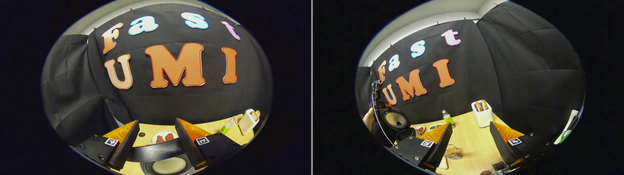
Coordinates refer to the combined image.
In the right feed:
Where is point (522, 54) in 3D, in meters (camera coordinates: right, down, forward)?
(0.437, -0.325, 0.461)

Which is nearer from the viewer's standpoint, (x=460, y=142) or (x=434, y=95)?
(x=460, y=142)

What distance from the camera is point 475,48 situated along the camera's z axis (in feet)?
2.440

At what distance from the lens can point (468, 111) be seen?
0.889m

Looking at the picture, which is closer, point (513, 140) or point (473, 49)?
point (513, 140)

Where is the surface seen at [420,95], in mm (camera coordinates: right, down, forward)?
(-531, 70, 736)

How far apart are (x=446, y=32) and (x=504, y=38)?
647 millimetres

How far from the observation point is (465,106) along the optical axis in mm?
869

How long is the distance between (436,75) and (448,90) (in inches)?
8.36

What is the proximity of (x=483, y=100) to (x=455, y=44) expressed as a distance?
28.27 inches

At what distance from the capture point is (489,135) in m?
0.404

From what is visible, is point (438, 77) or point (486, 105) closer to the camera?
point (486, 105)

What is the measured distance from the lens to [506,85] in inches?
29.43

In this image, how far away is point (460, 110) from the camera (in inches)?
34.15

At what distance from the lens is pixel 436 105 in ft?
2.631

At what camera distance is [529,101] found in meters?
0.527

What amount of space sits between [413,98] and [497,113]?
1.071 metres
